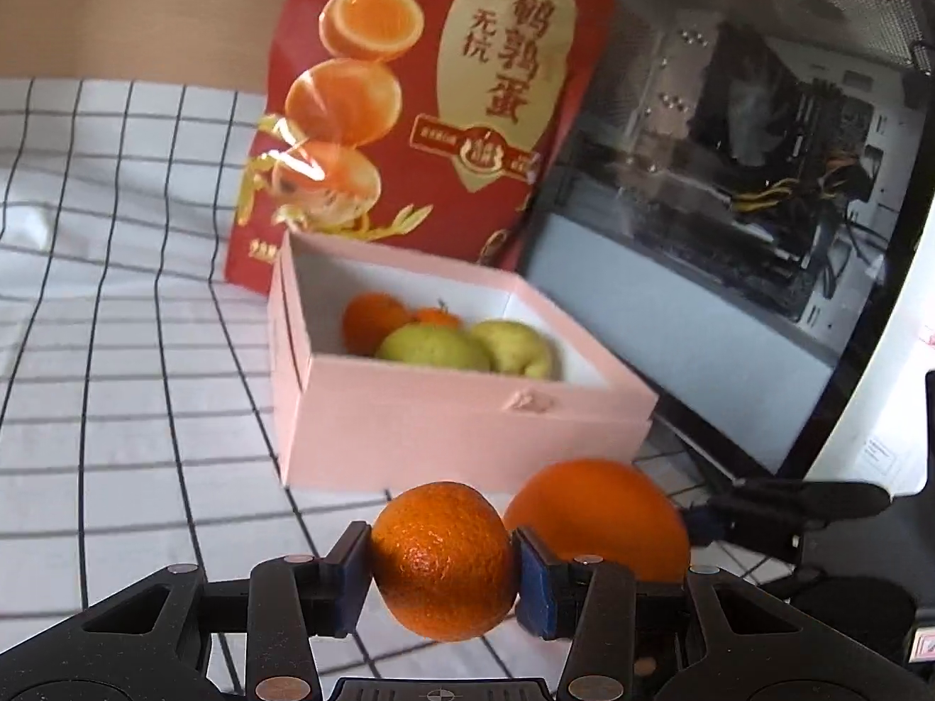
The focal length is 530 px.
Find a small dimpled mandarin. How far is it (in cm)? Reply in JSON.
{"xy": [443, 558], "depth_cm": 12.5}
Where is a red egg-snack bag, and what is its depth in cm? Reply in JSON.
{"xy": [430, 68], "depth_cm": 34.8}
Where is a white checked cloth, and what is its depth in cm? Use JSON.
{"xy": [72, 395], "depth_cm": 23.8}
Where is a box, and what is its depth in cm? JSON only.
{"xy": [356, 423], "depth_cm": 22.9}
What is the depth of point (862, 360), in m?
0.247
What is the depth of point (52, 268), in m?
0.306
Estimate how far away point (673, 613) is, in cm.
8.6
